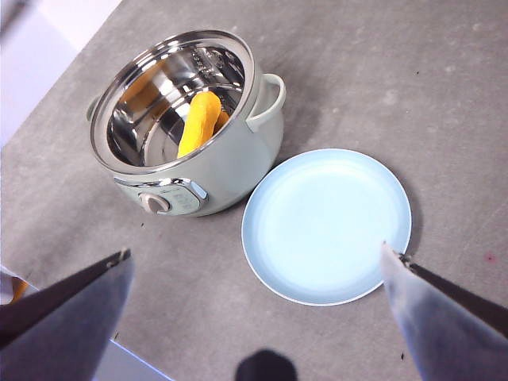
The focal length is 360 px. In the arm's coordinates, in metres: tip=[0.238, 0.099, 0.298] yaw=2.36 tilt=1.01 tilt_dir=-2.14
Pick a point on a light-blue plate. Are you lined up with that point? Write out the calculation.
Light-blue plate: at (320, 216)
Where the gripper would land, going straight down: (345, 371)
Error right in the picture ~ -0.007 m
Error up in the picture ~ 0.169 m
Picture right, in the arm's axes = (cos(yaw), sin(yaw)) = (cos(2.36), sin(2.36)) = (-0.710, 0.704)
Picture up, in the arm's axes = (-sin(yaw), cos(yaw)) = (-0.704, -0.710)
Move = error right * picture right + error up * picture up = -0.007 * (-0.710, 0.704) + 0.169 * (-0.704, -0.710) = (-0.114, -0.125) m
Target = tip + move = (0.238, 0.099) + (-0.114, -0.125) = (0.124, -0.026) m
Length of the move = sqrt((-0.114)**2 + (-0.125)**2) = 0.169 m
Lined up (within 0.02 m)? 0.169 >= 0.02, so no
